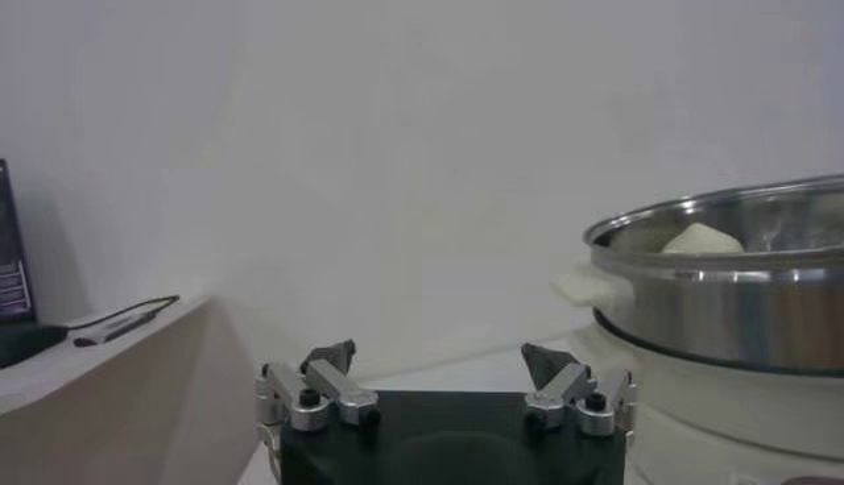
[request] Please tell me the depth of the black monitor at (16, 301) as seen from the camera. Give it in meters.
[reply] 0.638 m
